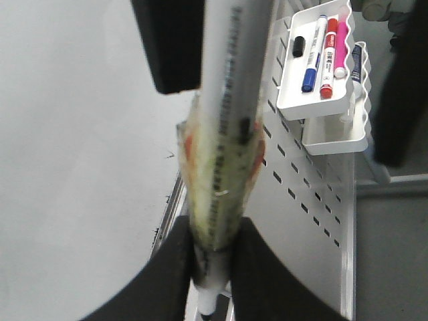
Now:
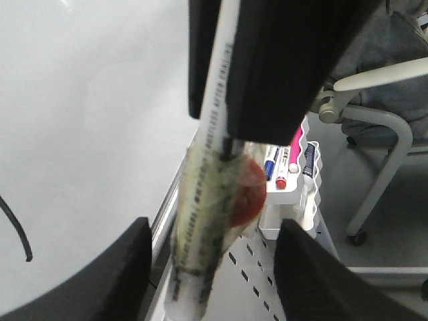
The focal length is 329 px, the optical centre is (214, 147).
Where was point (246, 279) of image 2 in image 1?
[293, 197]
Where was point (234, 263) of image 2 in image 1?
[279, 182]
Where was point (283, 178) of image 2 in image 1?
[329, 86]
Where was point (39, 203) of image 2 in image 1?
[54, 132]
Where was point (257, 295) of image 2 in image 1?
[306, 211]
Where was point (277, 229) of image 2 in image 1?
[323, 143]
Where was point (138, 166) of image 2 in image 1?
hidden
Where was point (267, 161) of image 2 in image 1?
[307, 70]
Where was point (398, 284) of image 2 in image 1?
out of view
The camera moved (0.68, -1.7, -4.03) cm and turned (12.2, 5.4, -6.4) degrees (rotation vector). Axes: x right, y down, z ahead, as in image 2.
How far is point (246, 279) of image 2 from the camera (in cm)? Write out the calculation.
Same point in image 1: (293, 197)
Lens distortion: small
With the camera's turn undone = (293, 197) rotated by (-12.2, -5.4, 6.4) degrees = (254, 278)
Parallax in x = 254 - 246 = 8 px, too small to triangulate
Depth ~ 45.5 cm
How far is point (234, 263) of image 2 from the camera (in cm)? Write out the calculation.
Same point in image 1: (279, 182)
Lens distortion: small
With the camera's turn undone = (279, 182) rotated by (-12.2, -5.4, 6.4) degrees = (241, 260)
Parallax in x = 241 - 234 = 7 px, too small to triangulate
Depth ~ 43.3 cm
